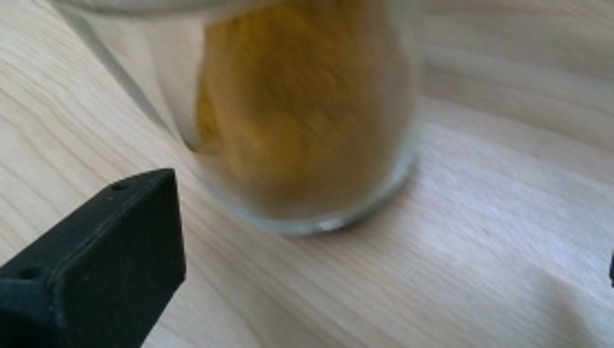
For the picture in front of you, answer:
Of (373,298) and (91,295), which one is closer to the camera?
(91,295)

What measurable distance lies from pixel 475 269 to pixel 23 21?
218 millimetres

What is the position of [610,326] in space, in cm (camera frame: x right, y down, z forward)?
(8.5, 4.3, 12.7)

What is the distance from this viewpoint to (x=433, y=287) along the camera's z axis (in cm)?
14.2

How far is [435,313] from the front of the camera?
138 millimetres

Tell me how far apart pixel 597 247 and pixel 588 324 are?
2.4 cm

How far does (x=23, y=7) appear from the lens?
0.229 m

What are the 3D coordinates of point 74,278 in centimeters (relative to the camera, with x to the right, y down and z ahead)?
(-3.0, 1.4, 6.7)

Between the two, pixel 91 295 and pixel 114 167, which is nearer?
pixel 91 295

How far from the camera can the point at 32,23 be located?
8.77 inches

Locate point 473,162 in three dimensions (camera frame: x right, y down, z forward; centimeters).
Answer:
(5.6, -0.4, 15.7)

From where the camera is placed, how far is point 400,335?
13.8cm

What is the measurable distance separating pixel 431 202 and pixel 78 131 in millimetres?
133

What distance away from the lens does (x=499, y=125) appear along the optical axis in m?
0.161

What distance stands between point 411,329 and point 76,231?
97 millimetres

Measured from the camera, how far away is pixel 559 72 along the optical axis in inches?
6.41

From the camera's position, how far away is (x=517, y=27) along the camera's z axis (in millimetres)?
175

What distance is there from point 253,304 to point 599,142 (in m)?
0.123

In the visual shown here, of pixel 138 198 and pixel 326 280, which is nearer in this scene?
pixel 138 198

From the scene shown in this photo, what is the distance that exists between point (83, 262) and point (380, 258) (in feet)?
0.318

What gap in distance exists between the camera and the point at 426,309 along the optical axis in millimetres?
139
